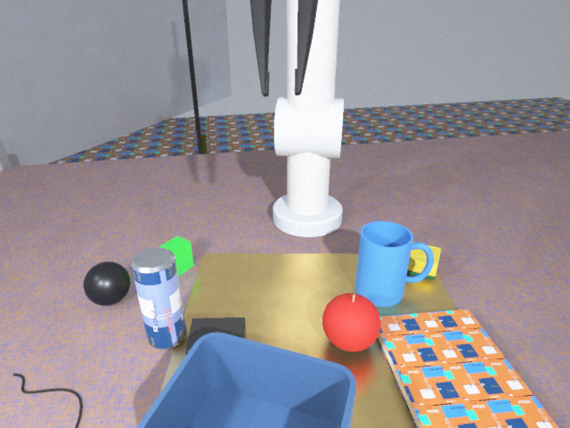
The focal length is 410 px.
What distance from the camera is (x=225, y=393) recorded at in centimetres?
48.2

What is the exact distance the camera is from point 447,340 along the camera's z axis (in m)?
0.542

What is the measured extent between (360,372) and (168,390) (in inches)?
9.60

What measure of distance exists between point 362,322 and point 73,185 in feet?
2.710

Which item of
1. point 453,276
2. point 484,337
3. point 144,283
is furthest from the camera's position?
point 453,276

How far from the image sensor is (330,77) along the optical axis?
68.3 cm

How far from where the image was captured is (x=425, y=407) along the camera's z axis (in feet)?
1.492

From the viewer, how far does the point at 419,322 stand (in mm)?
570

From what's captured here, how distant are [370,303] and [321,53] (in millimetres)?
392

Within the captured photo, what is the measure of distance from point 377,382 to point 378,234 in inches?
8.82

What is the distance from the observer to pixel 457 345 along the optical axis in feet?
1.751

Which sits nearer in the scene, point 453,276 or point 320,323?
point 320,323

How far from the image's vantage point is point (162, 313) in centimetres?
51.1

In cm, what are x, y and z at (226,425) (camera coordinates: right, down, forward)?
(-6.4, 23.2, 44.7)

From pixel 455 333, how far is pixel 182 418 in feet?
1.189

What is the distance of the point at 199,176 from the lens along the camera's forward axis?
105.3cm

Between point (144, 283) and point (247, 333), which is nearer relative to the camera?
point (144, 283)

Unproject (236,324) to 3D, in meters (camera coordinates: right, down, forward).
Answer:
(-0.062, 0.139, 0.515)

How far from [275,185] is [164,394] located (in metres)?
0.668

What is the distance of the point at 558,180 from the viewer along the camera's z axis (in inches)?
40.26

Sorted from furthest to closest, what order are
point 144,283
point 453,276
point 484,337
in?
1. point 453,276
2. point 484,337
3. point 144,283

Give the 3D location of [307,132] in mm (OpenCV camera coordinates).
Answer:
(39, -140, 707)
